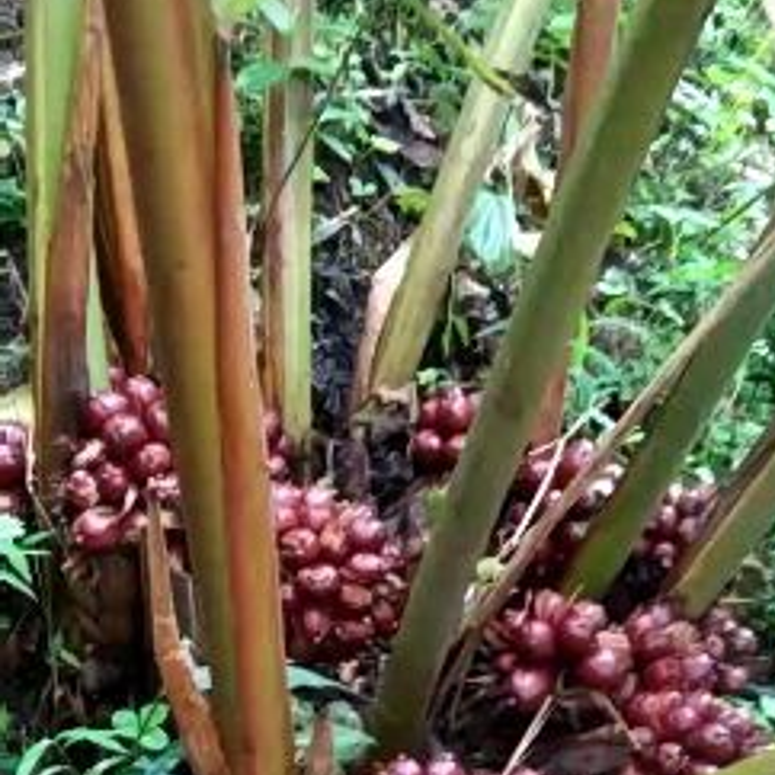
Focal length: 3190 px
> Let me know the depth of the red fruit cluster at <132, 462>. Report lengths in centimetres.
It's roughly 189.9 centimetres from the lens.
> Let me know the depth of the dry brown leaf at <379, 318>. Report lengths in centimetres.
It's roughly 212.7 centimetres from the lens.
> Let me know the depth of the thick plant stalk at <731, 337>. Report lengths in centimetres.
It's roughly 178.8 centimetres from the lens.
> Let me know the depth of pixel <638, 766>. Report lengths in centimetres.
It's roughly 184.9 centimetres from the lens.
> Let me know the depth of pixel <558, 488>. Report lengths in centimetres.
It's roughly 194.5 centimetres from the lens.
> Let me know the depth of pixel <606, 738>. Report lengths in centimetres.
It's roughly 185.0 centimetres from the lens.
